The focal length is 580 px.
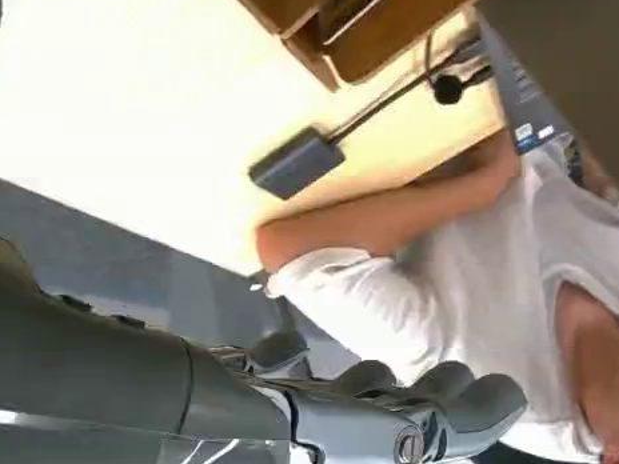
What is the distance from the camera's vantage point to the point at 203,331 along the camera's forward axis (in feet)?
5.062

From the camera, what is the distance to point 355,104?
47.2 centimetres

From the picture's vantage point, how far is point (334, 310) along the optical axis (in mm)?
565

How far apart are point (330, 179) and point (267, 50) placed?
182 millimetres

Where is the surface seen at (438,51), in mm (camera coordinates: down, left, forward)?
(-142, -101, 441)

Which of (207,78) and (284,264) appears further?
(284,264)

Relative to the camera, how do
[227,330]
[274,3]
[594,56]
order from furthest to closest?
[227,330] > [594,56] > [274,3]

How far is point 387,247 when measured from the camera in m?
0.603

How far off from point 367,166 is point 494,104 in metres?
0.135

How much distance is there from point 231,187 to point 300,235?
0.096m

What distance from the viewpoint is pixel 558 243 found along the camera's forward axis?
583 millimetres

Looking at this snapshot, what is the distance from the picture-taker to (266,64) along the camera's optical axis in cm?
40.4

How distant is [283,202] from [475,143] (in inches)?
8.36

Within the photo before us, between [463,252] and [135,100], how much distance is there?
0.360 m

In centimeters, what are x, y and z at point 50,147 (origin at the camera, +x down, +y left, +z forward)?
(-5.8, 17.4, 40.9)

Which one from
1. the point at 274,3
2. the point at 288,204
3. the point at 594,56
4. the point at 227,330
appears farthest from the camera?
the point at 227,330

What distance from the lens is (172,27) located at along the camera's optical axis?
0.354m

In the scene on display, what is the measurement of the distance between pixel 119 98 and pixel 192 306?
49.48 inches

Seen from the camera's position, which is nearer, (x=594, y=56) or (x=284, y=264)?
(x=594, y=56)

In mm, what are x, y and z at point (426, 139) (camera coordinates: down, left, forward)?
(-89, -113, 547)

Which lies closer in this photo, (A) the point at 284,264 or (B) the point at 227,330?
(A) the point at 284,264

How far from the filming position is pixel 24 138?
1.294 feet

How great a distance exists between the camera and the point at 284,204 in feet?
1.861
